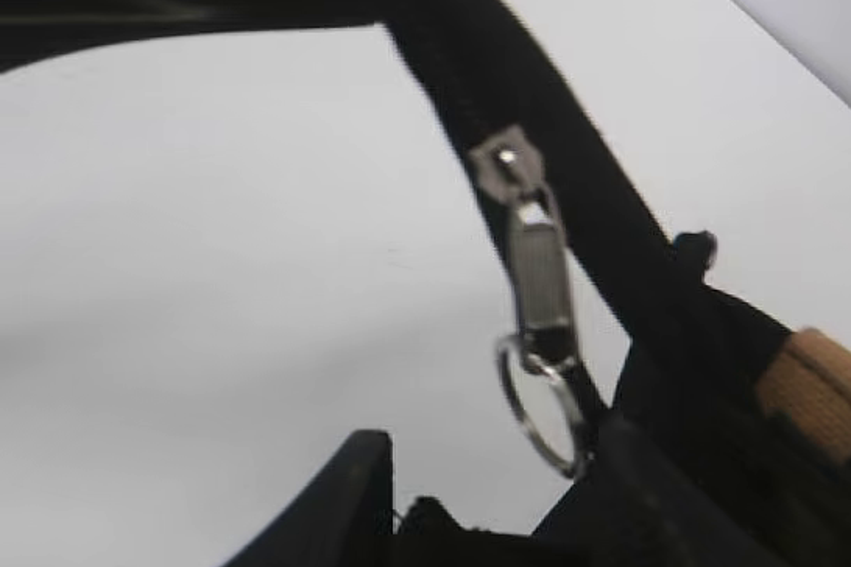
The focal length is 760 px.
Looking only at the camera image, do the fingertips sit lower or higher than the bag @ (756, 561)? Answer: higher
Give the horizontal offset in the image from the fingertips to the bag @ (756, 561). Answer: right by 2.7 centimetres
